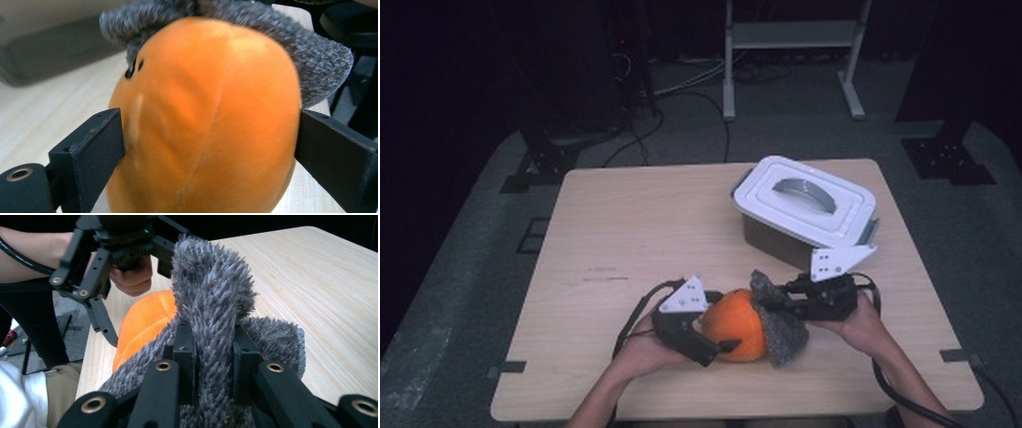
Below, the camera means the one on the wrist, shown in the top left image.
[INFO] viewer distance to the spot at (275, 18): 9.7 cm
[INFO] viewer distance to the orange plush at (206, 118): 6.9 cm
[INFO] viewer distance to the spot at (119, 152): 8.5 cm
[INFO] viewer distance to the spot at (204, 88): 7.0 cm
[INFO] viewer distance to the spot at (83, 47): 24.5 cm
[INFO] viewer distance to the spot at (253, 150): 7.1 cm
